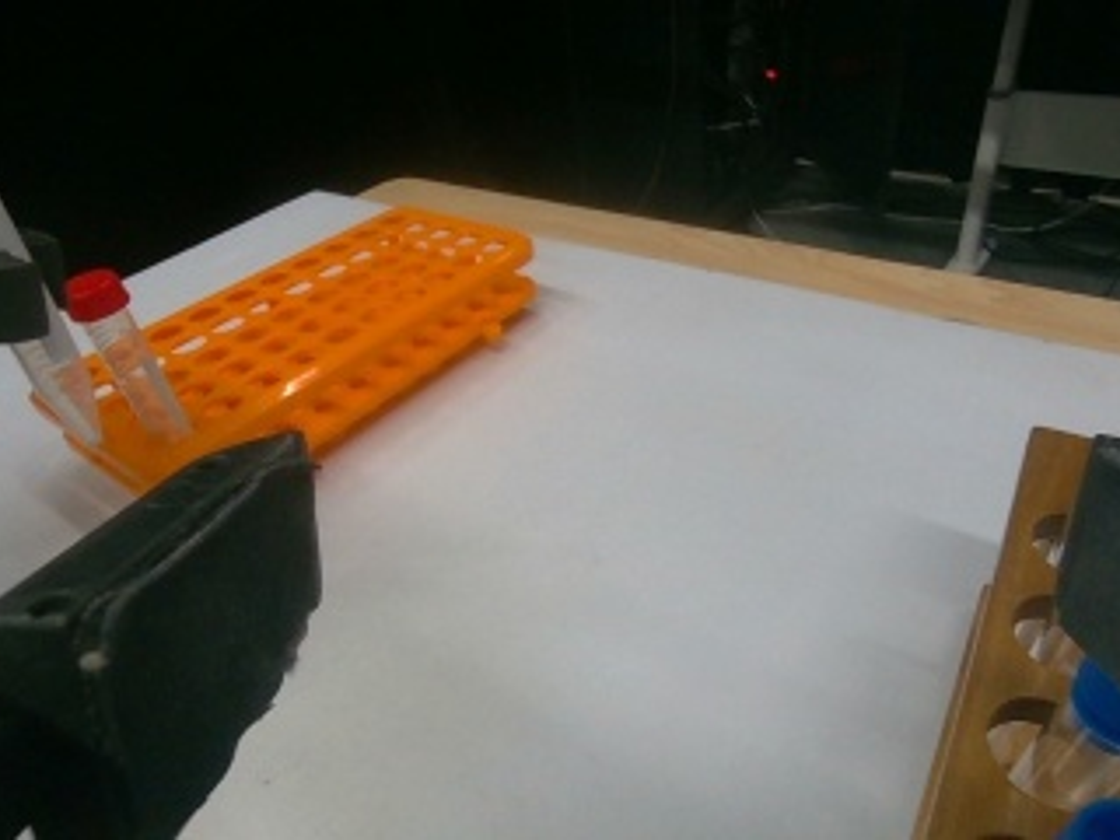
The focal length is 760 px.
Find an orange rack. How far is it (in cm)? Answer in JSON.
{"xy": [292, 355], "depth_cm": 36.4}
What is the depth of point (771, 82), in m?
2.024
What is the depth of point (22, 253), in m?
0.212
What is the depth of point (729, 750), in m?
0.238
